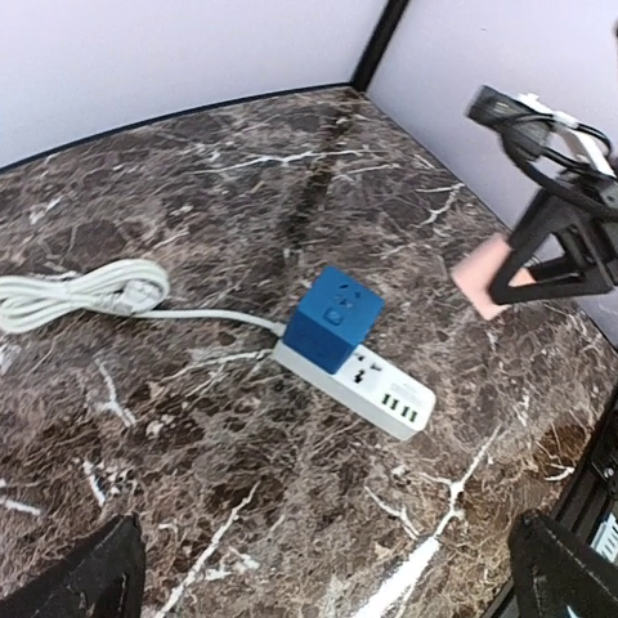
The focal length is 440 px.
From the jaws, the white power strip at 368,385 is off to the right as seen in the photo.
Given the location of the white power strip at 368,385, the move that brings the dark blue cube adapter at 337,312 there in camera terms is 3.0 centimeters to the right, 6.8 centimeters down and 4.7 centimeters forward.
